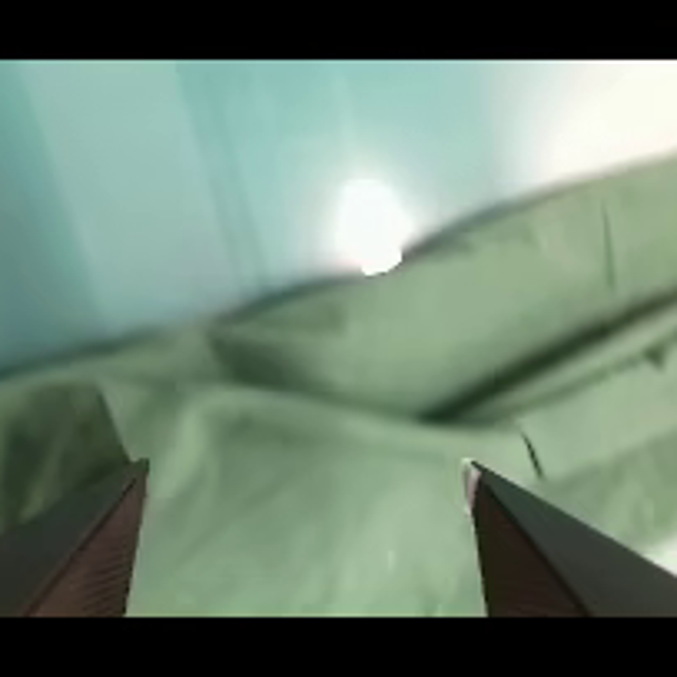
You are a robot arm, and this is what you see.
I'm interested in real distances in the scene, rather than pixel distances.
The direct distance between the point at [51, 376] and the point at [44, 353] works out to 0.9 centimetres.
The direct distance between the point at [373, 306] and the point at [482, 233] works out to 6.9 centimetres.
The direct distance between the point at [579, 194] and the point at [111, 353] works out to 23.9 centimetres.
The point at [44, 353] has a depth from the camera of 24.7 centimetres.
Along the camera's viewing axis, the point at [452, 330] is 34.0 centimetres out.
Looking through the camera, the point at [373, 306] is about 31.4 centimetres away.
